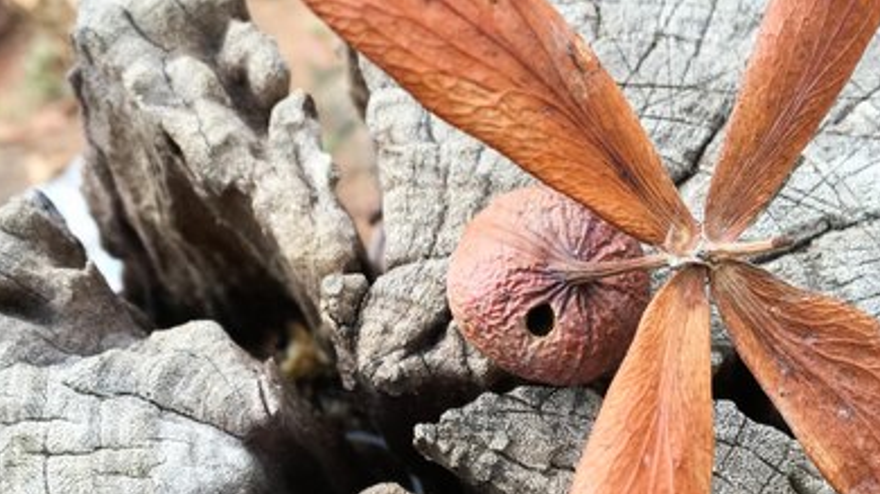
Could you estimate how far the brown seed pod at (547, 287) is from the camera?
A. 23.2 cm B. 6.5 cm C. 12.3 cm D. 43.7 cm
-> A. 23.2 cm
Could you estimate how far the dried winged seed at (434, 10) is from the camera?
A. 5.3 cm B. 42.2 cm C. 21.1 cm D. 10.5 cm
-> C. 21.1 cm
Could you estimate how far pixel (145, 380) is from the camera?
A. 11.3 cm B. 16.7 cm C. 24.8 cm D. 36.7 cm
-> C. 24.8 cm
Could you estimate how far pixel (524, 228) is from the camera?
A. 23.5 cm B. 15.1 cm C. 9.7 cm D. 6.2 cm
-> A. 23.5 cm
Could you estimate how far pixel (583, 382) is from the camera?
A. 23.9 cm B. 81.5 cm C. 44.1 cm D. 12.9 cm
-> A. 23.9 cm
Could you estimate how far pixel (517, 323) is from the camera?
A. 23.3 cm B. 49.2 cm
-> A. 23.3 cm
